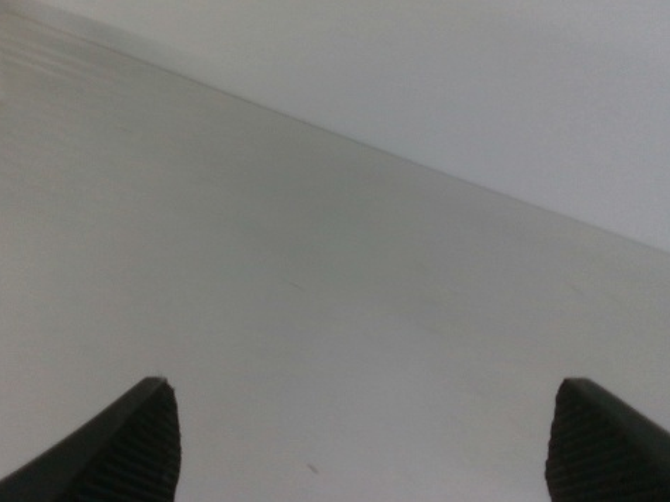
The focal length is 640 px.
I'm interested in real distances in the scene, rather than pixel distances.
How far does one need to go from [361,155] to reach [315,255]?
159 mm

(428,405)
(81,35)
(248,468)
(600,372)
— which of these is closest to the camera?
(248,468)

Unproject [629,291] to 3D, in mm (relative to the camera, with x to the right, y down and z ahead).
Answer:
(252, 34, 548)

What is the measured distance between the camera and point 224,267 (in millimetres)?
533

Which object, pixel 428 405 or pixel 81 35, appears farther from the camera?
pixel 81 35

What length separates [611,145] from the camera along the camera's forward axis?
1.781 feet

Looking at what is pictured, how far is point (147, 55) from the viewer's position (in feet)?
2.416

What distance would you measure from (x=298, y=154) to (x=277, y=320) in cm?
22.3

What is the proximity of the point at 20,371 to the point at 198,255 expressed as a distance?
161 mm

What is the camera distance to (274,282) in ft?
1.722

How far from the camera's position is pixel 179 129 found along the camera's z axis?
67.0 centimetres

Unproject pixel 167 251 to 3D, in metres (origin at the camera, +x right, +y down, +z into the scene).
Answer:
(-0.142, 0.001, 0.541)

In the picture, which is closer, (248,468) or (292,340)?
(248,468)

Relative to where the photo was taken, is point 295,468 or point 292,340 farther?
point 292,340

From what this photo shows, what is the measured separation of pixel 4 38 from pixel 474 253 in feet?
2.044

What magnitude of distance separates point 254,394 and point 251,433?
31 mm

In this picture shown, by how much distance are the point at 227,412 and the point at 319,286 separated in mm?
135

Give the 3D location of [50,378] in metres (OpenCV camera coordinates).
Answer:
(-0.197, 0.088, 0.443)

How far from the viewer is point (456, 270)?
55.2 cm

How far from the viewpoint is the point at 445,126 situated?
607 millimetres

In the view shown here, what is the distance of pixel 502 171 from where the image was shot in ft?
1.999

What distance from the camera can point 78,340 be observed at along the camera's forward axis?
1.535 feet

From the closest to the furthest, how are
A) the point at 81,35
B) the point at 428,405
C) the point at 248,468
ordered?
the point at 248,468 < the point at 428,405 < the point at 81,35
